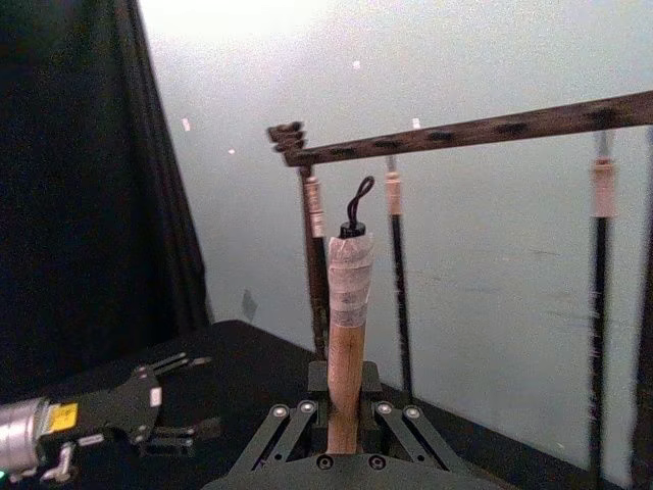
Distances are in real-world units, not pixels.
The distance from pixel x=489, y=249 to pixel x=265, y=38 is 45.1cm.
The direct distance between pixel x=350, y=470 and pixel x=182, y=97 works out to 90.4cm.
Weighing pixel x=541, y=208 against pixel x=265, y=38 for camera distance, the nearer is pixel x=541, y=208.
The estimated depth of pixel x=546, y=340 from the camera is 39.7cm.
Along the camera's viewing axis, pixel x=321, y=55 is 52.8cm out.
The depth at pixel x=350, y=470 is 9.4cm.
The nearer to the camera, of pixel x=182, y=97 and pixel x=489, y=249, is pixel x=489, y=249.
